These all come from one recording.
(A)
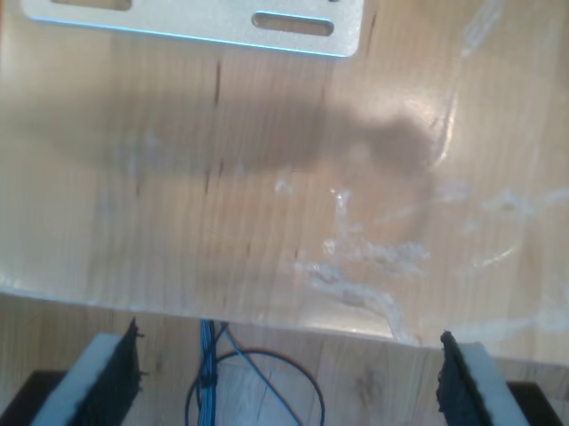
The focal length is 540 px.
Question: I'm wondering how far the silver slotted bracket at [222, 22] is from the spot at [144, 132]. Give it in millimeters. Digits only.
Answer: 52

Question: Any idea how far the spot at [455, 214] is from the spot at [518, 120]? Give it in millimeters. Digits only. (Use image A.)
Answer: 44

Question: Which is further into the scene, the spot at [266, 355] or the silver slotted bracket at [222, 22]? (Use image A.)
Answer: spot at [266, 355]

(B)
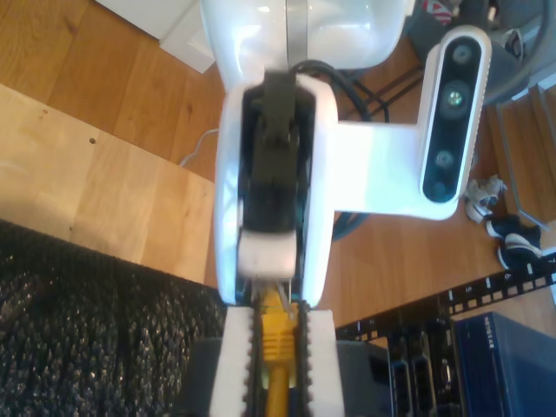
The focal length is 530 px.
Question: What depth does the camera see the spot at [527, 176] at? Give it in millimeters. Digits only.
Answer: 3187

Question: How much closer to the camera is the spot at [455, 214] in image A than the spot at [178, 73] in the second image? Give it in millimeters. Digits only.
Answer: 1796

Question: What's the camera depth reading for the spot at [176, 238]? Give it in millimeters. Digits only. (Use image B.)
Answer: 771

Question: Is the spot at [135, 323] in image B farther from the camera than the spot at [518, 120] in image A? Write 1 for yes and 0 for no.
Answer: 1

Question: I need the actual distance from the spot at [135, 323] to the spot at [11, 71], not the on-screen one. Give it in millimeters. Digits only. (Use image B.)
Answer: 1351

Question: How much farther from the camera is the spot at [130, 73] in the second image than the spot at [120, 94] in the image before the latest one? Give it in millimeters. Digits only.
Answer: 1648

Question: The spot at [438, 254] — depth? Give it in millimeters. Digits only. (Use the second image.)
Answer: 2435

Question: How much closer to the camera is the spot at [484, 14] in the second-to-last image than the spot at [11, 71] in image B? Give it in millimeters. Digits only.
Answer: 1352

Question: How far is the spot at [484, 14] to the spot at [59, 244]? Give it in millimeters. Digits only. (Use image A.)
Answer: 191

